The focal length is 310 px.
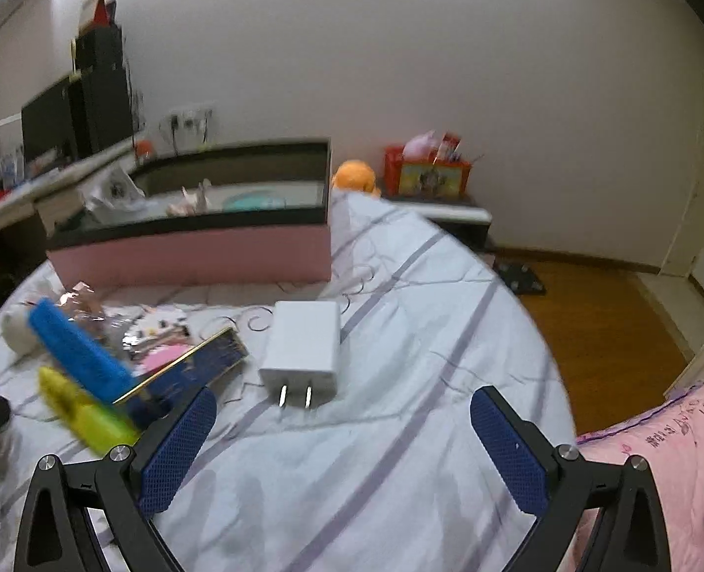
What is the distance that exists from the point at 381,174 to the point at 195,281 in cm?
122.4

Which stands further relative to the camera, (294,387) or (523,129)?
(523,129)

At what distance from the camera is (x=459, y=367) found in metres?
0.162

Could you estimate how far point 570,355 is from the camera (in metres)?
1.042

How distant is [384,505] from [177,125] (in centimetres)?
147.4

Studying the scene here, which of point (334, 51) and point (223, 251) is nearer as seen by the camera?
point (223, 251)

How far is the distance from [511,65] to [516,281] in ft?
3.519

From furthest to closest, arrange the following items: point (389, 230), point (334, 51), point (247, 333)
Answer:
point (334, 51)
point (389, 230)
point (247, 333)

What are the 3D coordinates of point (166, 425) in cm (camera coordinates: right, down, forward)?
(-5.5, 4.1, 7.1)

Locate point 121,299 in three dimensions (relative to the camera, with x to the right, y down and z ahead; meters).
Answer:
(-0.188, 0.009, 0.197)

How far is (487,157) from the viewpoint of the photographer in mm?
1261

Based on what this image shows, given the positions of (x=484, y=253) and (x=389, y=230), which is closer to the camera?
(x=389, y=230)

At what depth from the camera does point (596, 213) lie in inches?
56.14

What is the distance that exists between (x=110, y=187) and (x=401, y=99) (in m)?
1.196

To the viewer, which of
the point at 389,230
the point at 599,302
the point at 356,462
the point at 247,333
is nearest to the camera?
the point at 356,462

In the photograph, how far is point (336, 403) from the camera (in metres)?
0.143

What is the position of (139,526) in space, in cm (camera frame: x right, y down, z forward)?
(-4.1, 4.6, 3.4)

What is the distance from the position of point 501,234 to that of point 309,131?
1.111m

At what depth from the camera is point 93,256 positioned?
0.617 feet

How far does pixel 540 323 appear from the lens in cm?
119.1

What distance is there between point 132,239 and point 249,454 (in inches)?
6.97

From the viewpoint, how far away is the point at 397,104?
1109 millimetres

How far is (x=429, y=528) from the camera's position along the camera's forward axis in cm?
9.3
